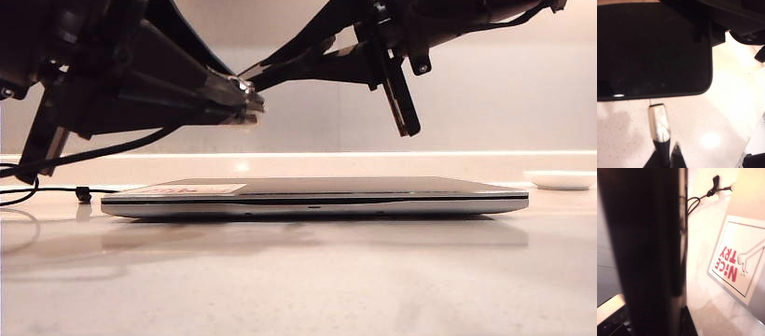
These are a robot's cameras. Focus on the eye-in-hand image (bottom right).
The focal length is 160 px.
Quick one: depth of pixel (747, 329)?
7.4 in
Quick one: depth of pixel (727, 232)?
8.9 in
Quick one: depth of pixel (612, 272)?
42.2 in
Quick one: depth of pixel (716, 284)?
10.1 in
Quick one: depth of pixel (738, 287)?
7.3 in
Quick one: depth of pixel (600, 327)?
6.5 in
